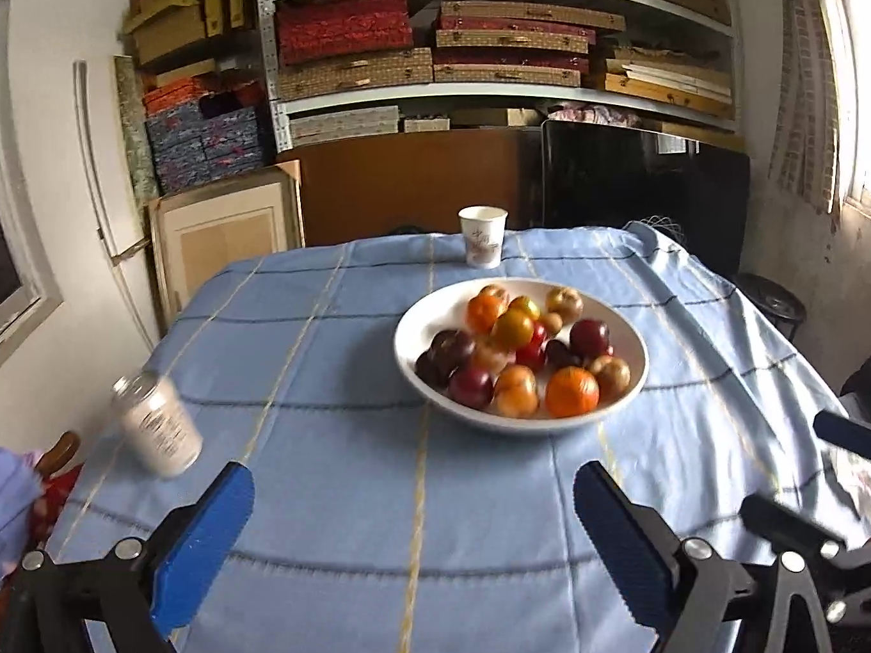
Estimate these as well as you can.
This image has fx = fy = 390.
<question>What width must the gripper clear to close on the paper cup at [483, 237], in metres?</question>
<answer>0.063</answer>
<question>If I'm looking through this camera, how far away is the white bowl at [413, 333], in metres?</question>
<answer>0.417</answer>
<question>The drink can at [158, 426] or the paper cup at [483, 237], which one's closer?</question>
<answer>drink can</answer>
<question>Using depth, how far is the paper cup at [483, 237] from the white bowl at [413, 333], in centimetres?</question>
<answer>23.7</answer>
